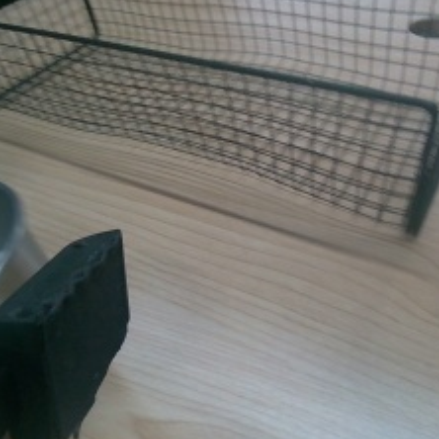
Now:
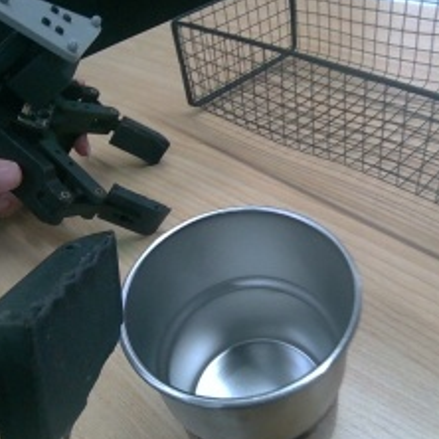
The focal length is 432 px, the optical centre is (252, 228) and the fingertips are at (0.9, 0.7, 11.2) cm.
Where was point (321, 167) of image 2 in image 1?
[111, 144]
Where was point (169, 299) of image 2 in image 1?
out of view
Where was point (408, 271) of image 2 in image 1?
[180, 225]
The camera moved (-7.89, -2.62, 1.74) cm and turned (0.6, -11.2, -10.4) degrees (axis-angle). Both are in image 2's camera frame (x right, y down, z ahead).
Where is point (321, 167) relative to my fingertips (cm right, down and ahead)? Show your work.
In image 1: (111, 144)
Lens distortion: small
Corrected for the turn = (111, 144) rotated by (-0.6, 11.2, 10.4) degrees = (216, 136)
Shift in x = 216 − 321 = -105 px
Pixels from centre = 216 − 252 = -36 px
Depth = (focal length × move right − pixels from centre × move ahead) ÷ shift = (432 × (-7.89) − (-36) × 1.74) ÷ (-105) = (-3408.48 − (-62.64)) ÷ (-105) = -3345.84 ÷ (-105) = 31.9 cm
Right of the camera = (x − centre x) × depth ÷ focal length = (321 − 252) × 31.9 ÷ 432 = 5.1 cm
Down from the camera = (y − centre y) × depth ÷ focal length = (167 − 228) × 31.9 ÷ 432 = -4.5 cm
Offset = (right, down, depth) − fingertips = (5.1, -4.5, 31.9) − (0.9, 0.7, 11.2) = (4.2, -5.2, 20.7) cm
Would closing now pinch that exact spot? no
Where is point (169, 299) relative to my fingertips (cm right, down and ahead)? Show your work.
In image 1: out of view, so can't triangulate
Estimated depth ≈ 17.2 cm
Right of the camera = (x − centre x) × depth ÷ focal length = (169 − 252) × 17.2 ÷ 432 = -3.3 cm
Down from the camera = (y − centre y) × depth ÷ focal length = (299 − 228) × 17.2 ÷ 432 = 2.8 cm
Offset = (right, down, depth) − fingertips = (-3.3, 2.8, 17.2) − (0.9, 0.7, 11.2) = (-4.2, 2.1, 6.0) cm
Would closing now pinch that exact spot? no
